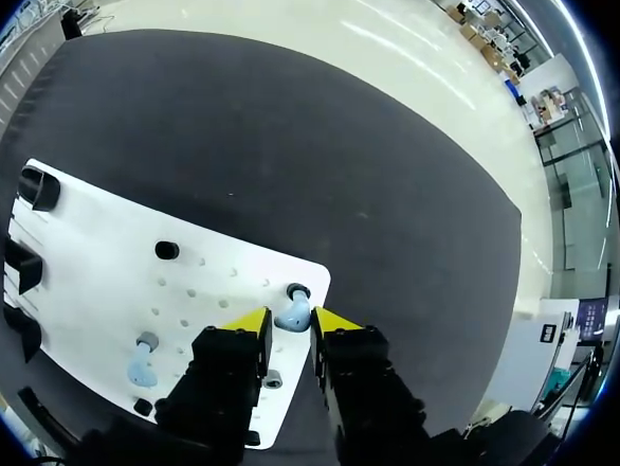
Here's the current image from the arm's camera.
Could you estimate how far the spot at (175,67) is from the camera?
12.8 centimeters
How far is the spot at (266,395) from me, looking through this camera?
12.0 centimeters
Of the spot at (189,220) and the spot at (384,191), which lies nearer to the camera?
The spot at (189,220)
So is the spot at (472,285) further from the camera than 40 centimeters, would you say? Write 1 for yes and 0 for no.
0
camera to the spot at (197,371) distance pls
6.0 centimeters
Give an estimate of the distance between the spot at (472,285) and the spot at (266,395).
23.6 centimeters
I need to know if the spot at (163,353) is closer than 6.3 centimeters to the camera. Write 1 for yes and 0 for no.
0
